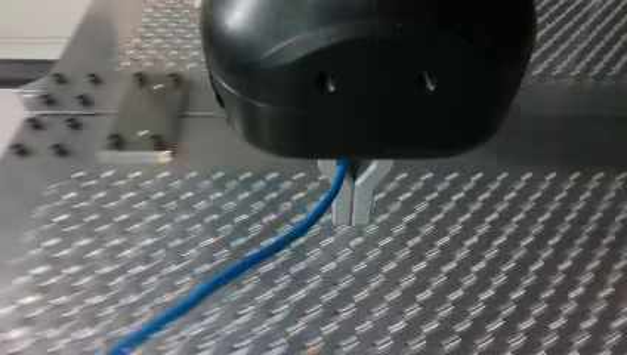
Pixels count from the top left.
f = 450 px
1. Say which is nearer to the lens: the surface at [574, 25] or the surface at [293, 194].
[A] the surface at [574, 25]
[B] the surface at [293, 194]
[B]
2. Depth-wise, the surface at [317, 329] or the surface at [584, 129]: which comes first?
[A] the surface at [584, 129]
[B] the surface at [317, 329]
[B]
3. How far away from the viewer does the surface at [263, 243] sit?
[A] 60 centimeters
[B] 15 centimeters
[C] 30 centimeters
[C]
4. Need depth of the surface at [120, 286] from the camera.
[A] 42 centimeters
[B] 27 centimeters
[B]
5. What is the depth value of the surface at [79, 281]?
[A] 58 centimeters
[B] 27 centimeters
[B]
